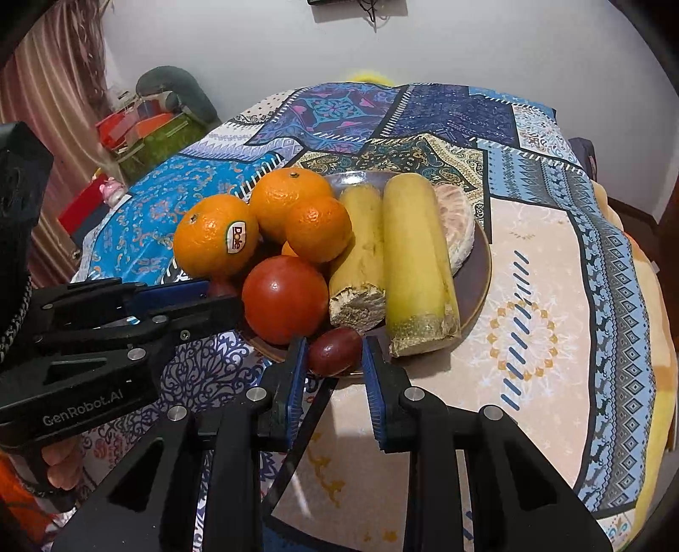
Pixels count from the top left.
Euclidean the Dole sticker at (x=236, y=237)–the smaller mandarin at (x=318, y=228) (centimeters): 5.1
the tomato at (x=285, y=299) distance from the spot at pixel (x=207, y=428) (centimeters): 7.3
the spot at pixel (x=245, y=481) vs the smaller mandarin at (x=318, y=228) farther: smaller mandarin at (x=318, y=228)
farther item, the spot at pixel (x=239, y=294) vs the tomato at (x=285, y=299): spot at pixel (x=239, y=294)
